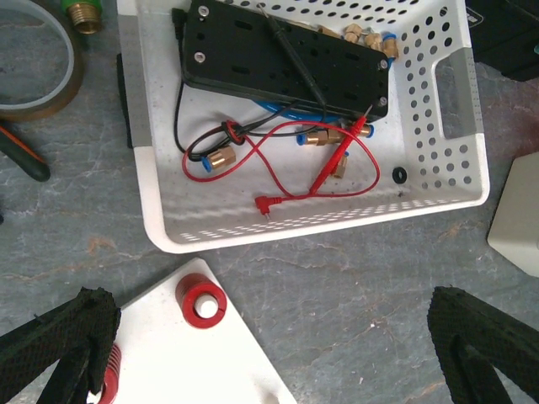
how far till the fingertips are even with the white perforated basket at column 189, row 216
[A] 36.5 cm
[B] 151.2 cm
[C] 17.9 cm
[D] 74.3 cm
[C] 17.9 cm
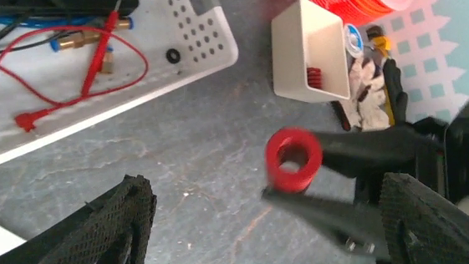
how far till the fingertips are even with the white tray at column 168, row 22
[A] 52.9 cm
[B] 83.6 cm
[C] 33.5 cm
[C] 33.5 cm
